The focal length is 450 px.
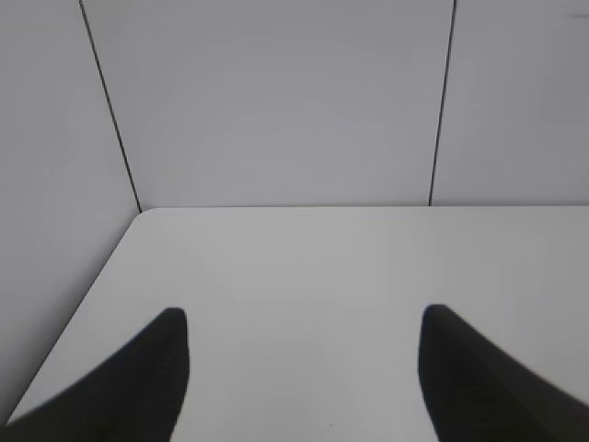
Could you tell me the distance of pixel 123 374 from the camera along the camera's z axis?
0.085 meters

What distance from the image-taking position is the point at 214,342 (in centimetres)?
44.1

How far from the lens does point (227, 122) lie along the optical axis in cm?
58.1

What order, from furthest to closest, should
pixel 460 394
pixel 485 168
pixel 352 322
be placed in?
pixel 485 168 > pixel 352 322 > pixel 460 394

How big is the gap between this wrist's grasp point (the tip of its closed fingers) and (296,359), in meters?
0.314

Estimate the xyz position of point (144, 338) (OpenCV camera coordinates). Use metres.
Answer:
(-0.033, 0.029, 0.098)

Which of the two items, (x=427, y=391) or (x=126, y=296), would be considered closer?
(x=427, y=391)

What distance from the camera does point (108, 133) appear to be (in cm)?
60.2

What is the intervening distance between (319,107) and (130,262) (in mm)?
303

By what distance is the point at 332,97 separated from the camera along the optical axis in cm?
55.2

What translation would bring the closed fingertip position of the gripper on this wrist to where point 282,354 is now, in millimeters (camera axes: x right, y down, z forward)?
(-14, 103, 304)

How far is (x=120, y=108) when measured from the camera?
583 mm

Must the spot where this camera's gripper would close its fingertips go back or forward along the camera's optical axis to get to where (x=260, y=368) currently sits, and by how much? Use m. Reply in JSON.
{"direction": "forward", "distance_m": 0.291}

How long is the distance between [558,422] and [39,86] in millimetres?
527

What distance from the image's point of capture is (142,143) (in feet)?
1.993

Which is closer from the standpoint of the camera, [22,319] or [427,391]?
[427,391]

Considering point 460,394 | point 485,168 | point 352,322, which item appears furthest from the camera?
point 485,168

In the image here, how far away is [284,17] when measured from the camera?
1.657 ft

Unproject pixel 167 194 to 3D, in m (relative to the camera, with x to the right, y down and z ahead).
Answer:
(-0.182, -0.016, 0.651)

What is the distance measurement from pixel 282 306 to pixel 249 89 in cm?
26.3

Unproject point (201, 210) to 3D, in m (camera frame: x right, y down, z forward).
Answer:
(-0.135, 0.006, 0.653)

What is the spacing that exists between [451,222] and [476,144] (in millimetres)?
103

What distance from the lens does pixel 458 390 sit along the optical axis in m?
0.095

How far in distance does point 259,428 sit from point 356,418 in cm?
7.8

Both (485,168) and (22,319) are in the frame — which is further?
(485,168)

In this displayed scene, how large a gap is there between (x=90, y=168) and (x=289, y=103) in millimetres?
260

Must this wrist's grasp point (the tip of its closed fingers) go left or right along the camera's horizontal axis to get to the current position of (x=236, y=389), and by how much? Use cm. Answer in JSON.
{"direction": "left", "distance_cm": 5.3}
